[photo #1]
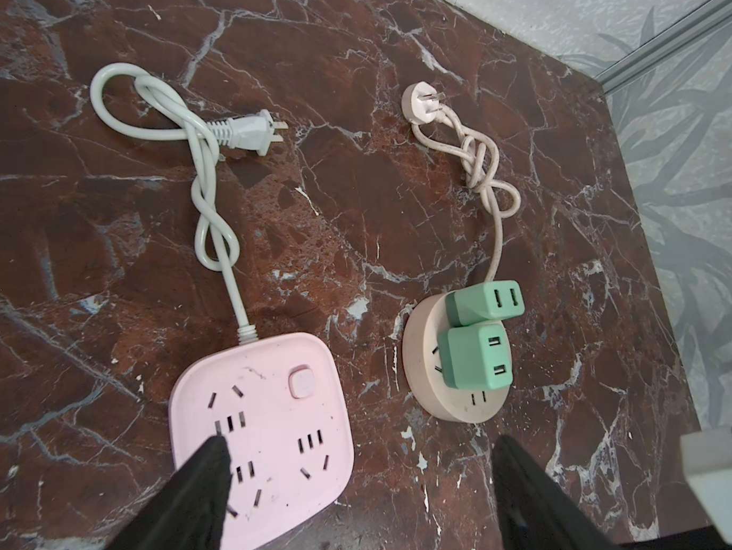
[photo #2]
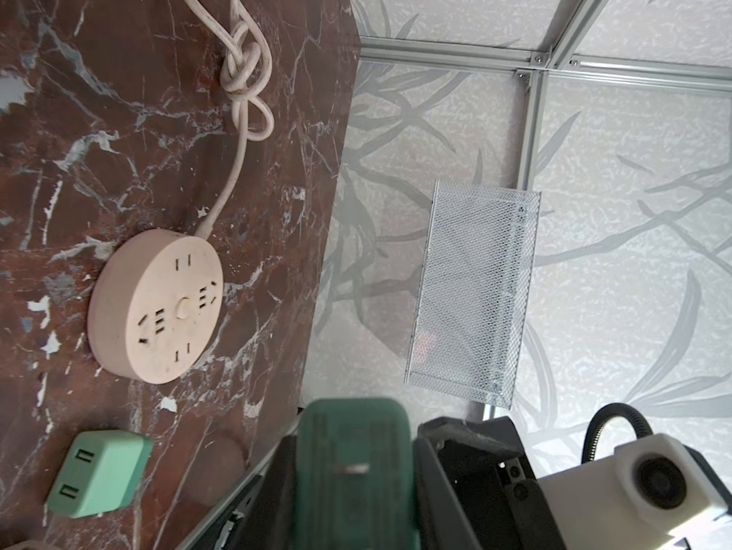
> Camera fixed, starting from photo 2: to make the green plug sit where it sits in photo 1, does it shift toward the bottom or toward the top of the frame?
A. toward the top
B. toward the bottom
A
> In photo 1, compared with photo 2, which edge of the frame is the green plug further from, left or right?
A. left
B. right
A
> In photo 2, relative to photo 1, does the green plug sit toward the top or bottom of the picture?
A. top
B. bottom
B
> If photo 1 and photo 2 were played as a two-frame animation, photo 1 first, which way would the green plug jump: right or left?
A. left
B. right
A
